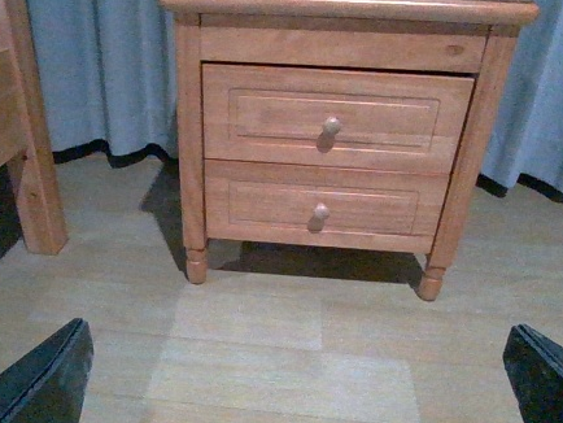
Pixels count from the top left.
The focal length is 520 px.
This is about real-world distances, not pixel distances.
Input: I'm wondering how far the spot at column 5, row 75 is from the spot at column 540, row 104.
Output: 98.8 cm
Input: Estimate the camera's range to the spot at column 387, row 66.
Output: 66.9 cm
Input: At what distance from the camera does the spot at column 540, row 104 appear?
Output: 108.5 cm
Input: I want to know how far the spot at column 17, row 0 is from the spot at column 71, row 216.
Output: 48.1 cm
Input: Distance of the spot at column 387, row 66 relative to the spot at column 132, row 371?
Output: 54.0 cm
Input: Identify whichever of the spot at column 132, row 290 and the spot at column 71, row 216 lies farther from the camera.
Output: the spot at column 71, row 216
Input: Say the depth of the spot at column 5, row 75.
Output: 73.2 cm
